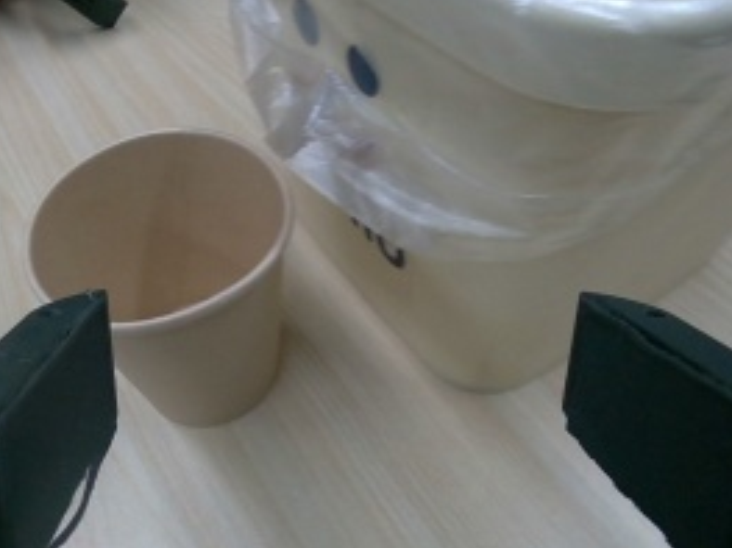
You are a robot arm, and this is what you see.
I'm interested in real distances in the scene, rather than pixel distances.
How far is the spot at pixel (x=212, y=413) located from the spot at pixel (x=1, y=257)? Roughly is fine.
My estimate is 5 inches.

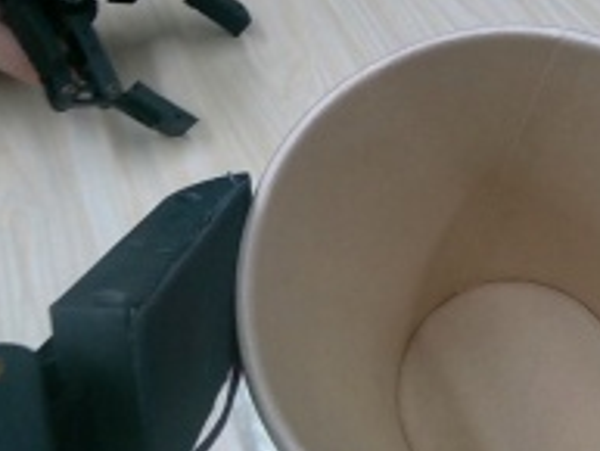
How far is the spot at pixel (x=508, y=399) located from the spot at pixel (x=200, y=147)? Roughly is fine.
My estimate is 12 inches.

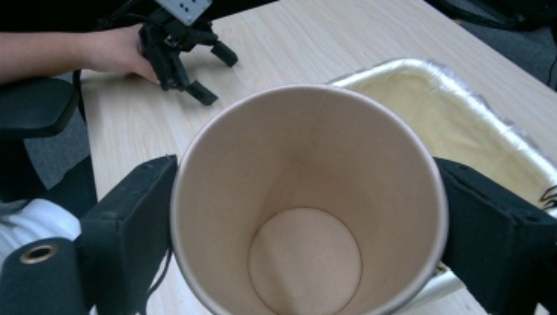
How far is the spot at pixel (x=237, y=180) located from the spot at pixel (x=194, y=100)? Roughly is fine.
My estimate is 15 inches.

